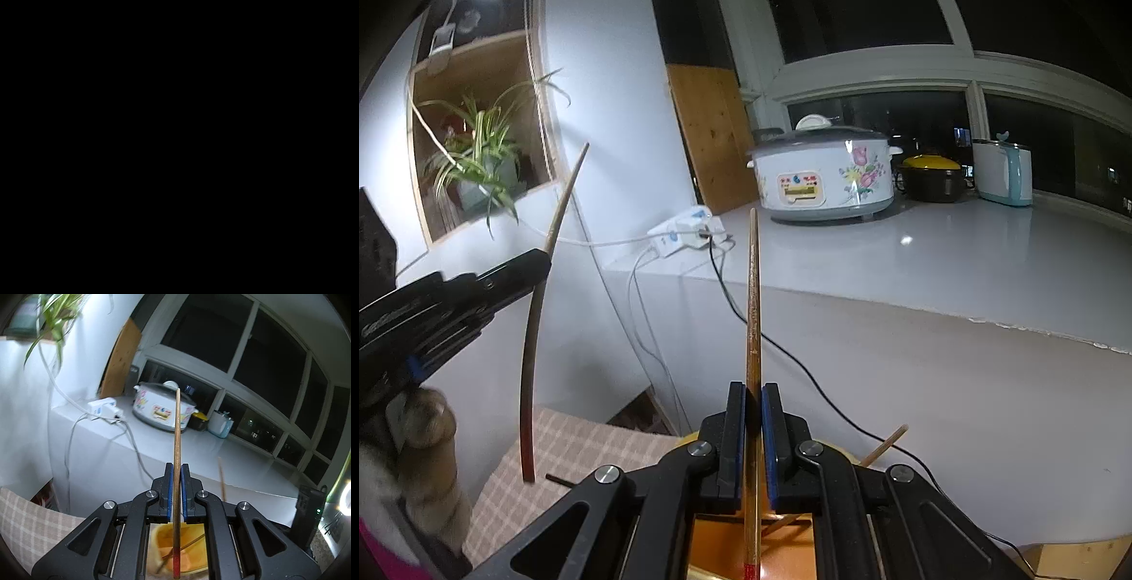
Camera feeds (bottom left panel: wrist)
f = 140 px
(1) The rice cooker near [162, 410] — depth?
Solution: Looks like 48.5 cm.
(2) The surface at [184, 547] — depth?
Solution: Looks like 22.5 cm.
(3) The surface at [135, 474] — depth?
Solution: Looks like 33.7 cm.
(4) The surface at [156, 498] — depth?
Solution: Looks like 7.0 cm.
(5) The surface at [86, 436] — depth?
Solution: Looks like 30.7 cm.
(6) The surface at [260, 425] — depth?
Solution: Looks like 107.0 cm.
